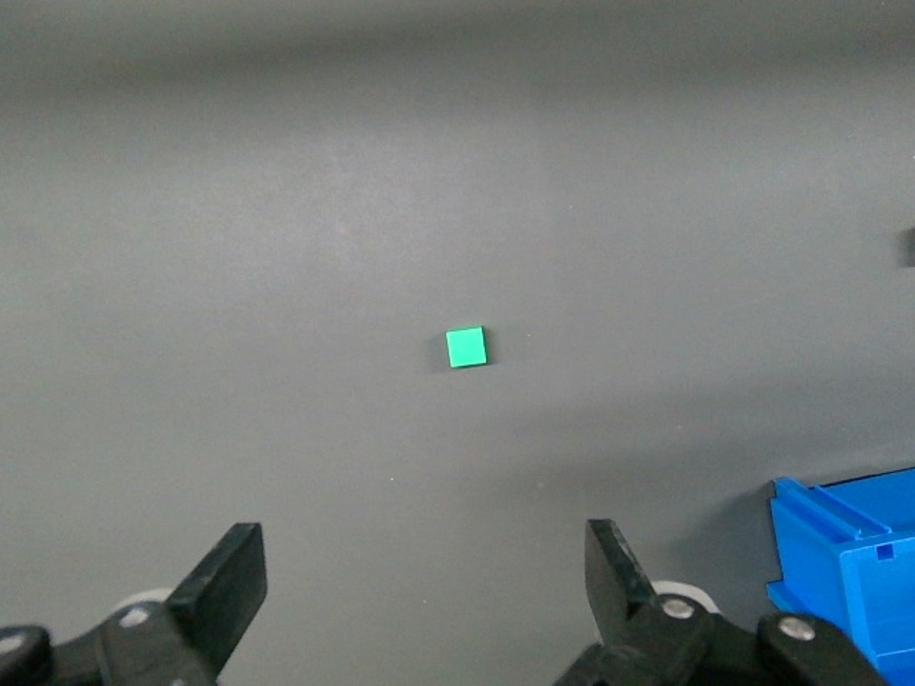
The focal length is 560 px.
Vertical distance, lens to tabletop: 57 cm
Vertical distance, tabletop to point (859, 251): 0 cm
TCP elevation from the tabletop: 42 cm
